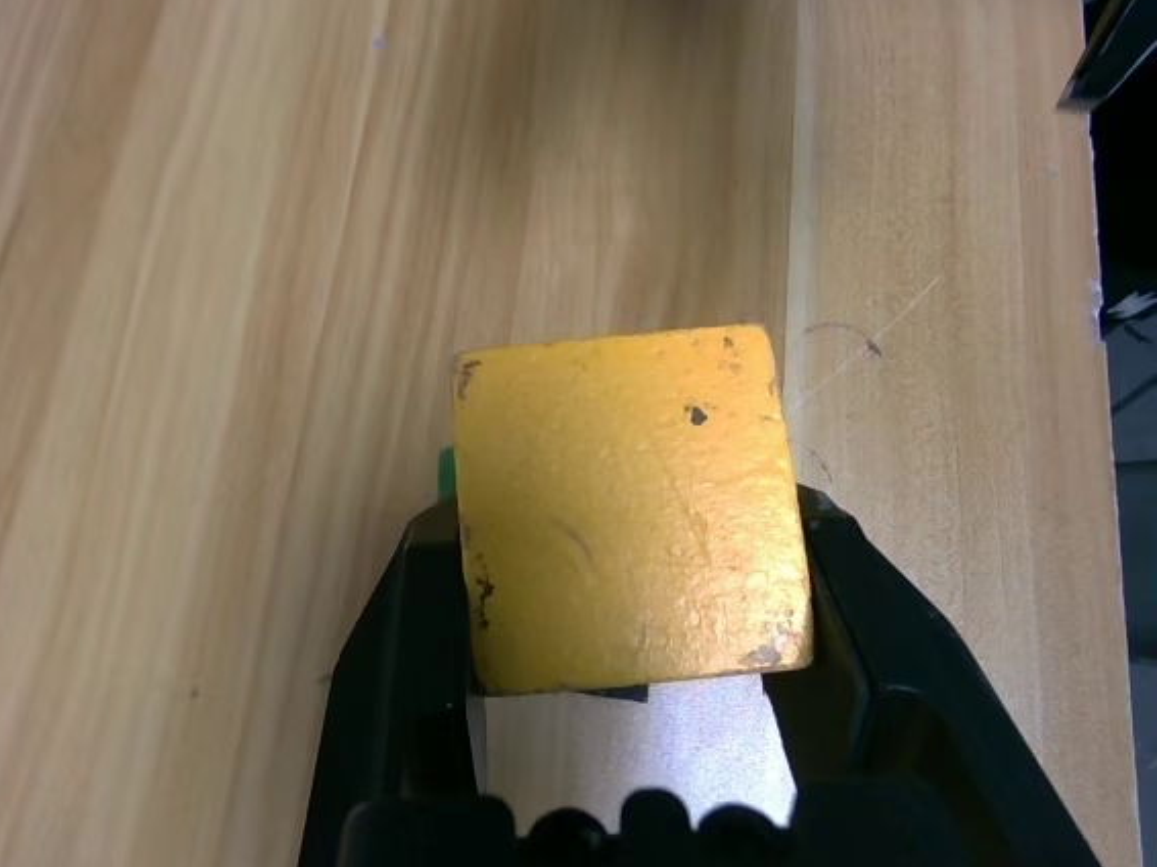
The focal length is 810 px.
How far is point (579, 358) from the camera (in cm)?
9.9
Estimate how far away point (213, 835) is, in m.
0.209
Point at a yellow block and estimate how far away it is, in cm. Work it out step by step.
Position in the image: (628, 499)
Edges: (613, 337), (646, 681)
Size in the image = √((646 - 613)² + (681 - 337)²) = 346 px
Actual size ≈ 4.1 cm
Distance = focal length × actual size / size in the image = 810 × 4.1 / 346 = 9.6 cm
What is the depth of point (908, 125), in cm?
25.5
